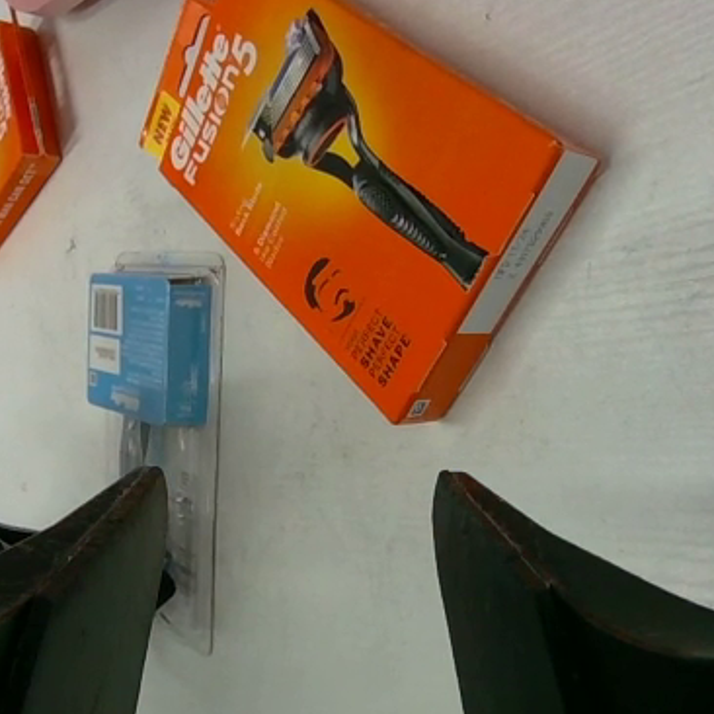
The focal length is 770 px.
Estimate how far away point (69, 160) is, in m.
0.471
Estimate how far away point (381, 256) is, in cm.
24.6
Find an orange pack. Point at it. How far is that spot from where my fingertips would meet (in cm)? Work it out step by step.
Where the fingertips would meet: at (285, 472), depth ≈ 14.9 cm
Orange pack: at (396, 203), depth ≈ 24.0 cm
Ahead = object depth − fingertip depth = 24.0 − 14.9 = 9.1 cm
Right of the fingertips ≈ 3.3 cm
Down from the fingertips ≈ -7.3 cm
Total distance = √(ahead² + right² + down²) = √(9.1² + 3.3² + (-7.3)²) = 12.1 cm
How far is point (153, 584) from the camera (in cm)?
13.8
